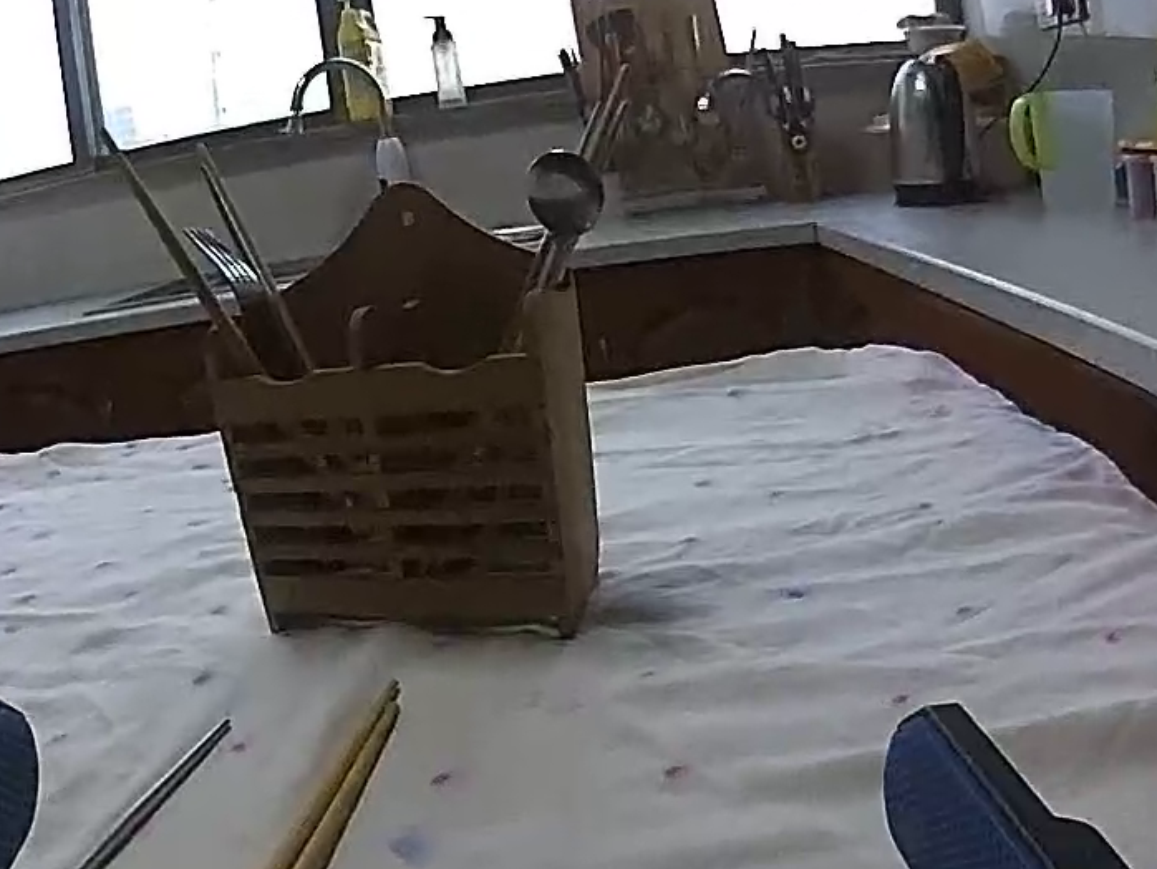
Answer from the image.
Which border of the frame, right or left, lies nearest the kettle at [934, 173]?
right
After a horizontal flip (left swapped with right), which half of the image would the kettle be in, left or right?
left
